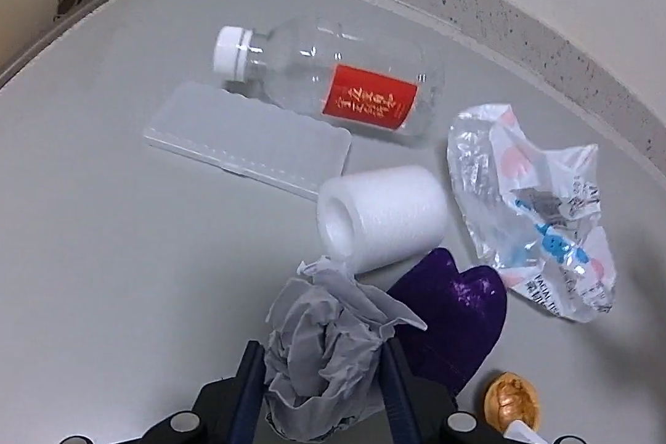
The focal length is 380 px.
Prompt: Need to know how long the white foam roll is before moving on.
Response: I'd guess 0.060 meters.

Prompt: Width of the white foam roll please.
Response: Maybe 0.040 meters.

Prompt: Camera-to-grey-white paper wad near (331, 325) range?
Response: Roughly 0.115 meters.

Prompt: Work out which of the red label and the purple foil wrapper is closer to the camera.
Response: The purple foil wrapper is closest.

